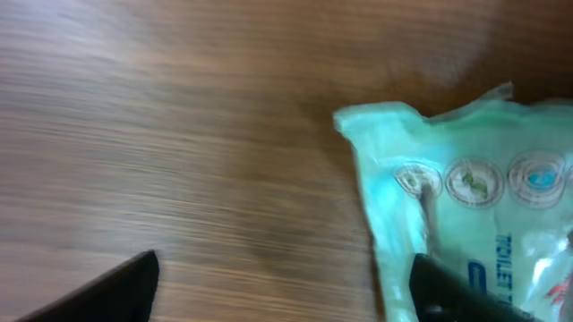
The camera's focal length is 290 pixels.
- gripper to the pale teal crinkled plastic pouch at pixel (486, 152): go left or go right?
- Right
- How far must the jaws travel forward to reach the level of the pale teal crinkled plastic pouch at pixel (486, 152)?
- 1.8 cm
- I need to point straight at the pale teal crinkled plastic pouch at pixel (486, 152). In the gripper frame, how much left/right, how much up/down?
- Right 6.8 cm and up 3.3 cm
